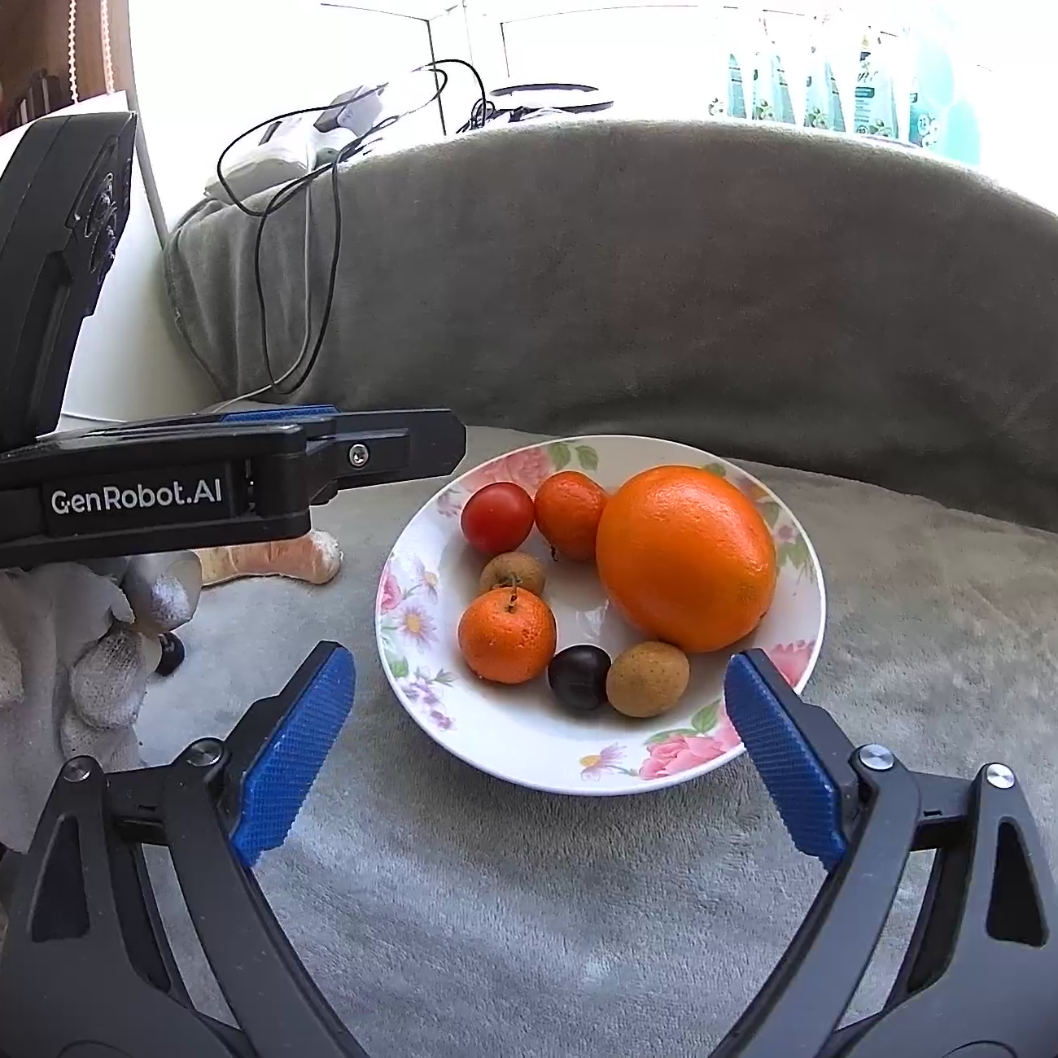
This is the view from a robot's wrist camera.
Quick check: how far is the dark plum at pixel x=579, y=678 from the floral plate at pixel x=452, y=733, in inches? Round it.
Just about 2 in.
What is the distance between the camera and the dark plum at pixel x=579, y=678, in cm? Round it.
About 17 cm.
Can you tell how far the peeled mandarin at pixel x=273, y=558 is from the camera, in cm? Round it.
Its depth is about 25 cm.
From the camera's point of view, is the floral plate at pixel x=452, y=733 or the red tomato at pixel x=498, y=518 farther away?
My answer is the red tomato.
